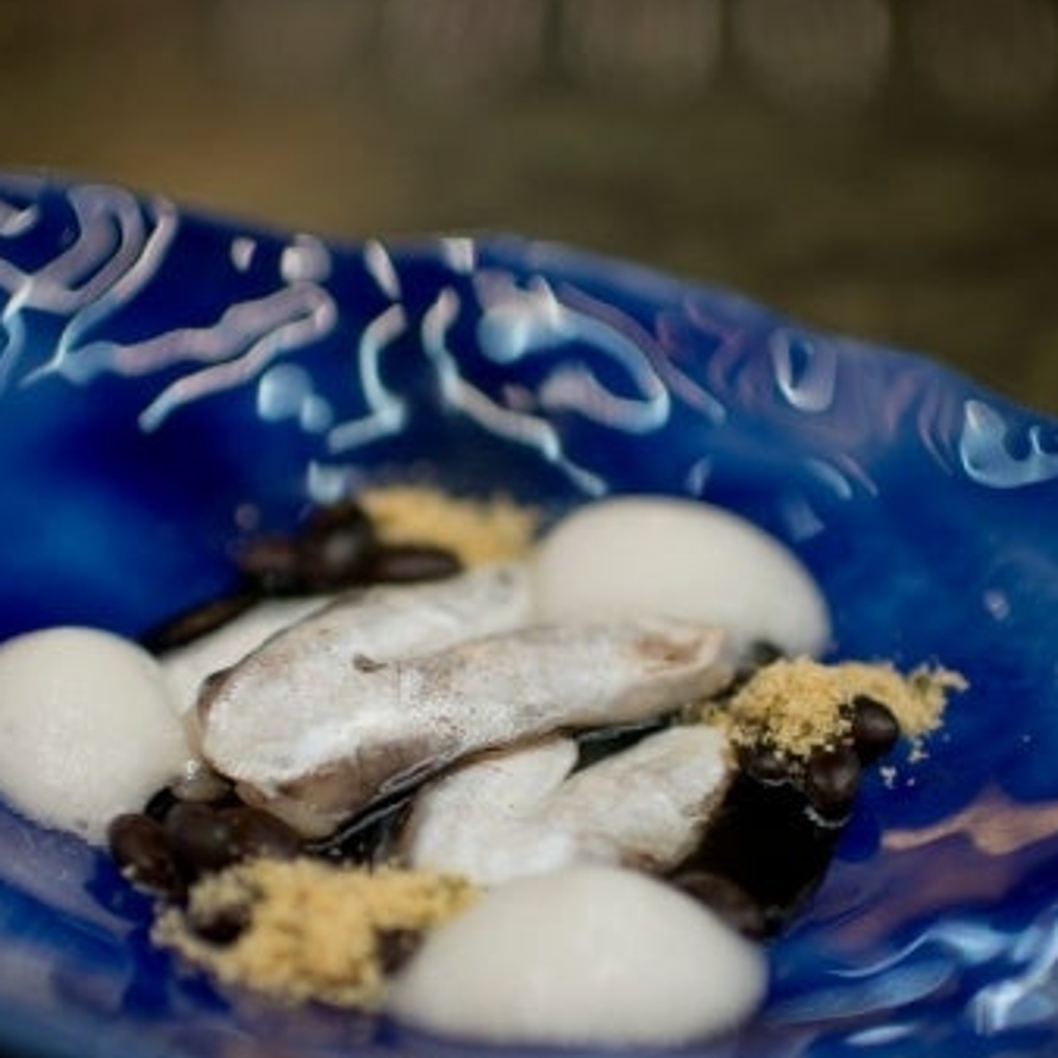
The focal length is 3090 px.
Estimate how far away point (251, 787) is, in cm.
38.7
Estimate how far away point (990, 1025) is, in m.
0.346
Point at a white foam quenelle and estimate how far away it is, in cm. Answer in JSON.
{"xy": [583, 965], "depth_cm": 34.5}
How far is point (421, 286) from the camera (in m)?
0.461
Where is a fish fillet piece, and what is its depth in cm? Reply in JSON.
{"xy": [433, 690], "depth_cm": 40.1}
